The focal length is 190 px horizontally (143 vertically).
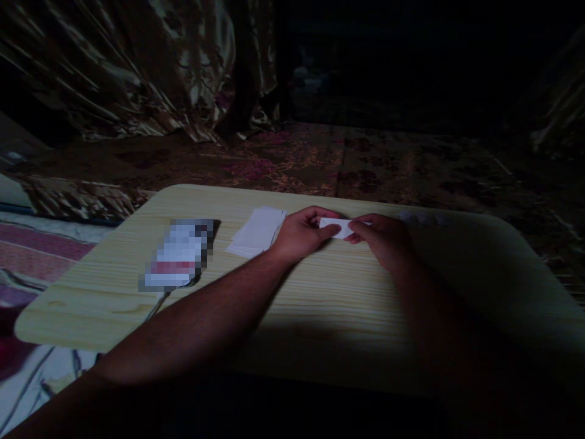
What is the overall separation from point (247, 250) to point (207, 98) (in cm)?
101.4

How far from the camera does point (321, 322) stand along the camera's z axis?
10.01 inches

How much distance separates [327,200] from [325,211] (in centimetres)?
14.9

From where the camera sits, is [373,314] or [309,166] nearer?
[373,314]

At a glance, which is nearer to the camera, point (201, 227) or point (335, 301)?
point (335, 301)

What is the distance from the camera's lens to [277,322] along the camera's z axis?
0.260 m

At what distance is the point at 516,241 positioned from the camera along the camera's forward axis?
0.353 metres

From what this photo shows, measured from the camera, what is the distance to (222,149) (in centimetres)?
97.6

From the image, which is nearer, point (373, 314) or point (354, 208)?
point (373, 314)

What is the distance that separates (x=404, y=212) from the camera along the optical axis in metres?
0.406

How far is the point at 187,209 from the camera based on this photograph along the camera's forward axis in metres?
0.418

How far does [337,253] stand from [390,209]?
19.4 cm

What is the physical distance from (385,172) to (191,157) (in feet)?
2.907

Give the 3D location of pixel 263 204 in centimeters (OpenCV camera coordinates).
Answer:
(-6.3, -4.4, 43.1)

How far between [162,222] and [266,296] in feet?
0.883

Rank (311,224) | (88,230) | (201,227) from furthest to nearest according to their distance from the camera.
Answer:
(88,230) > (201,227) > (311,224)

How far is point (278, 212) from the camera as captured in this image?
412 mm

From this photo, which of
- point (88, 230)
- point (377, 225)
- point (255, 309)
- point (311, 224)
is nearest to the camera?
point (255, 309)

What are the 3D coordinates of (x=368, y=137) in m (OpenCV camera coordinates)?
(0.446, -0.636, 1.103)

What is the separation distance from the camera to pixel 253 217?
1.322ft

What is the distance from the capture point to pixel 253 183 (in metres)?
0.773

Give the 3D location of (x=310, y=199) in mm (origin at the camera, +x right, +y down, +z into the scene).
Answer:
(45, -62, 451)

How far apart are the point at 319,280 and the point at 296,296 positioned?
0.045 m
